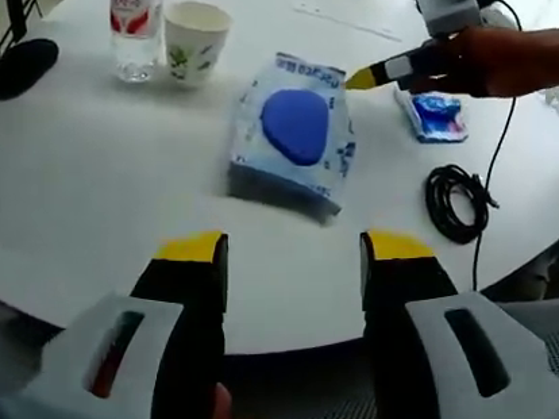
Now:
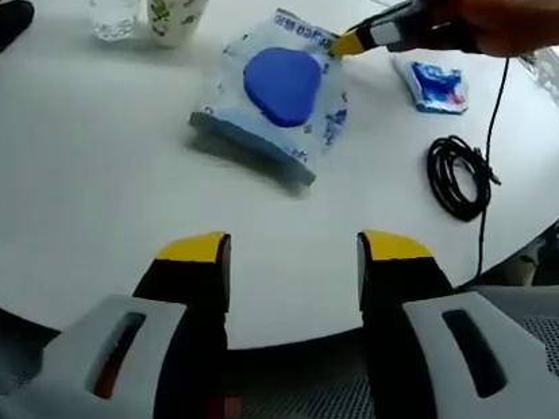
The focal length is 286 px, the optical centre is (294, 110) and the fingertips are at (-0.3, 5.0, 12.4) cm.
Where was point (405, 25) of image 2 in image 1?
[417, 59]
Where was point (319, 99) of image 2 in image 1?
[329, 134]
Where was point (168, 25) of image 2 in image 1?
[186, 70]
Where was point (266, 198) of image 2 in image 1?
[284, 226]
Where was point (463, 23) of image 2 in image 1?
[473, 59]
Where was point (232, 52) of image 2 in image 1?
[248, 100]
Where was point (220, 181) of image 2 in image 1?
[241, 214]
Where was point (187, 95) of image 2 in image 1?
[208, 136]
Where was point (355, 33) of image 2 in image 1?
[371, 71]
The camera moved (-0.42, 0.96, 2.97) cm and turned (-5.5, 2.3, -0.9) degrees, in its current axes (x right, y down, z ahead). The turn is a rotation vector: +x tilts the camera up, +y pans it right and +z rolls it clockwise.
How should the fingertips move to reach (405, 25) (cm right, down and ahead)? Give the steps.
Match in image 1: (417, 59)
Lens distortion: too large to triangulate
Estimated depth ~ 26.4 cm
Right of the camera ~ 11.2 cm
Down from the camera ~ -8.6 cm
From the fingertips = (right, down, depth) - fingertips = (11.2, -8.6, 26.4) - (-0.3, 5.0, 12.4) = (11.5, -13.6, 14.0) cm
Between the fingers? no
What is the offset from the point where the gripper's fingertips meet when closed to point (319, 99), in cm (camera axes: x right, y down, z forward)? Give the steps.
Match in image 1: (329, 134)
Lens distortion: small
With the camera's turn undone = (329, 134) rotated by (5.5, -2.3, 0.9) degrees = (317, 107)
Parallax in y = 107 - 99 = 8 px, too small to triangulate
Estimated depth ~ 28.0 cm
Right of the camera = (x - centre x) * depth / focal length = (319 - 294) * 28.0 / 286 = 2.4 cm
Down from the camera = (y - centre y) * depth / focal length = (99 - 110) * 28.0 / 286 = -1.1 cm
From the fingertips = (right, down, depth) - fingertips = (2.4, -1.1, 28.0) - (-0.3, 5.0, 12.4) = (2.7, -6.1, 15.6) cm
Between the fingers? no
